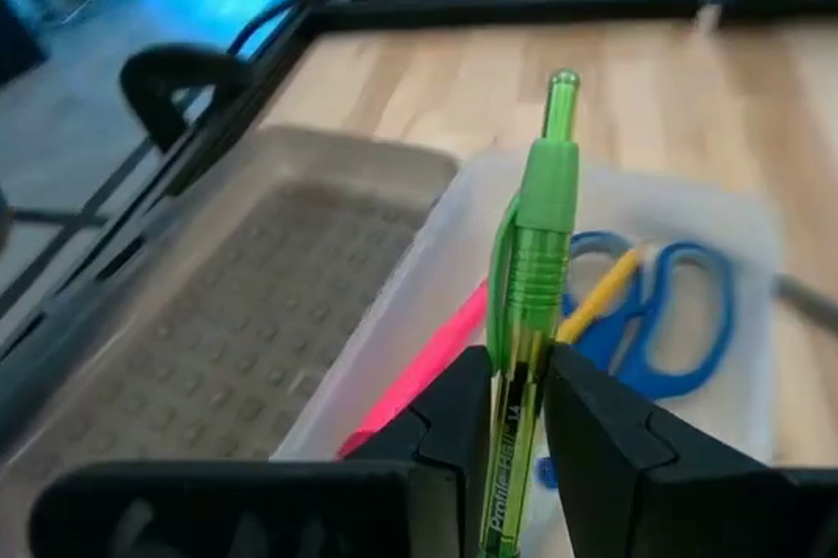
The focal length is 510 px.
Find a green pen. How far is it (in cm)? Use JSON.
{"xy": [538, 225], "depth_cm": 9.2}
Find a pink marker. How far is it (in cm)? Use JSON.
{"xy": [447, 343], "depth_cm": 20.0}
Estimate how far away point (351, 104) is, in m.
0.343
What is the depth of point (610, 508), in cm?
6.7
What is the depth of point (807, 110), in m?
0.286
